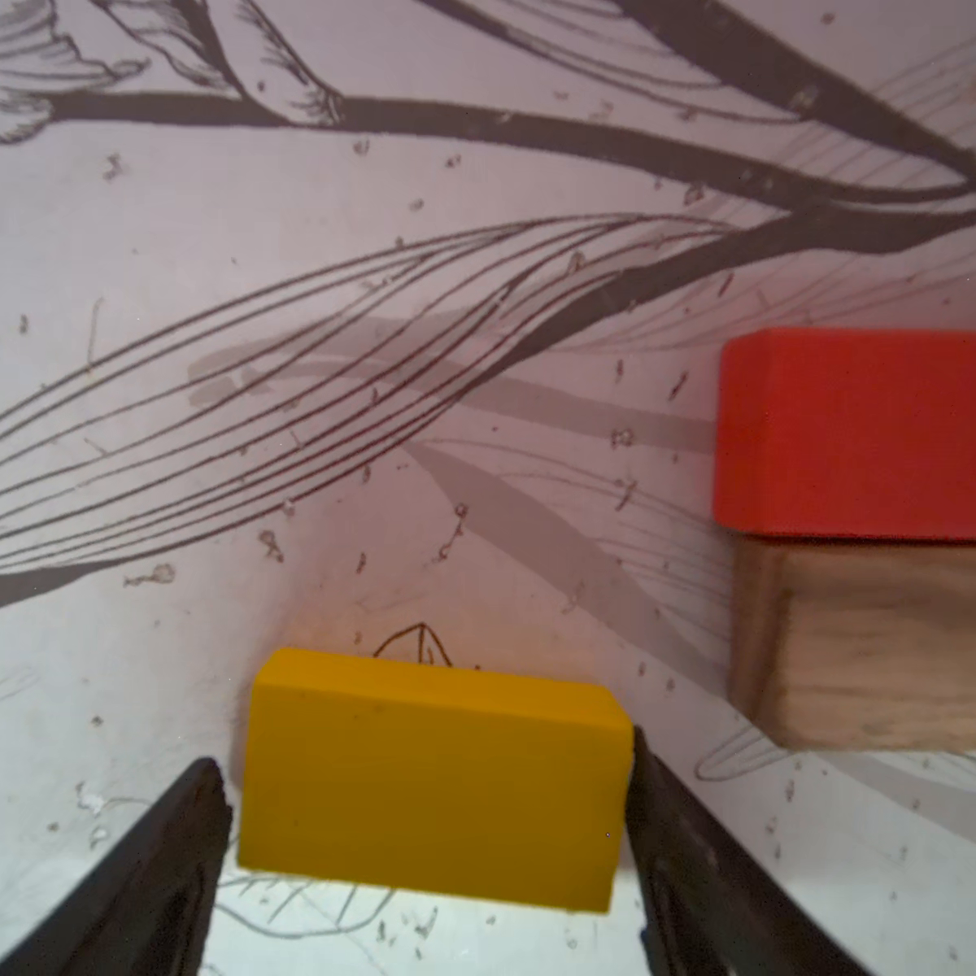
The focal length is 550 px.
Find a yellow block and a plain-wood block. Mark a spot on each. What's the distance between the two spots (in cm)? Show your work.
Yellow block: at (428, 777), depth: about 8.6 cm
Plain-wood block: at (910, 645), depth: about 8.4 cm
Gap across the image: about 7.7 cm
Depth gap = 8.6 - 8.4 = 0.2 cm
Straight-line distance = sqrt(gap across the image^2 + depth gap^2) = sqrt(7.7^2 + 0.2^2) = 7.7 cm
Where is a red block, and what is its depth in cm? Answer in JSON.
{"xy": [883, 432], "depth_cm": 8.2}
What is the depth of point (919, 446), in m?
0.082
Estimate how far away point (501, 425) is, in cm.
9.8
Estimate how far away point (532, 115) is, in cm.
9.5
